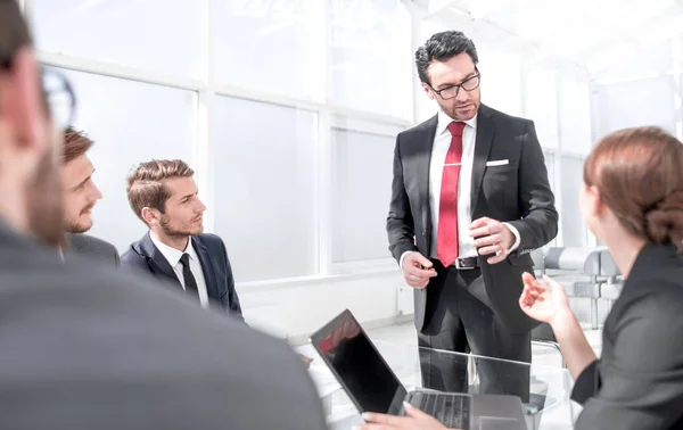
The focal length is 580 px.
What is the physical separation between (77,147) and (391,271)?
4.86 m

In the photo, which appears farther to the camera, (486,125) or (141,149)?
(141,149)

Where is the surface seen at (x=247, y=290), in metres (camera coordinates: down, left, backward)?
(0.66, 0.82, -5.04)

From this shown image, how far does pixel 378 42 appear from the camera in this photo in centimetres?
668

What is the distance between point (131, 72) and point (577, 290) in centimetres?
502

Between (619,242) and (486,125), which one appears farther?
(486,125)

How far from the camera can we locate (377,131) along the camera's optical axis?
262 inches

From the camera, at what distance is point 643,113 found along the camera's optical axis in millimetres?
10883

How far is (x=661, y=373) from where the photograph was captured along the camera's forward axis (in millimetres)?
931

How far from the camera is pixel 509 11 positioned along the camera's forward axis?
8.43 meters

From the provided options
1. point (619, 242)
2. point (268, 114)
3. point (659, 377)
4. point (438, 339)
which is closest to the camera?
point (659, 377)

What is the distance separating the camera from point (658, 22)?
9.87 meters

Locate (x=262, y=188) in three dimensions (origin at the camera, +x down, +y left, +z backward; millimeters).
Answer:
(-253, 747, -5441)

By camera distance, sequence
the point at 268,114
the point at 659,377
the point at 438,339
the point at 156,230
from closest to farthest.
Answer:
1. the point at 659,377
2. the point at 438,339
3. the point at 156,230
4. the point at 268,114

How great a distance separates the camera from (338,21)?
6.16 m

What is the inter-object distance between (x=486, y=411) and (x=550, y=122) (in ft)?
31.6

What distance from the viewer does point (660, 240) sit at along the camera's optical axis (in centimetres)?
106

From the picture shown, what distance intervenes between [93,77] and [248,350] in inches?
171

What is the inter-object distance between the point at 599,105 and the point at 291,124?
8167 mm

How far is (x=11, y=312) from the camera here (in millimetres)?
301

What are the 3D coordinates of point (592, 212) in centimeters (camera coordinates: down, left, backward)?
(-1, -50, -114)

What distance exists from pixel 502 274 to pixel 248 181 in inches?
147
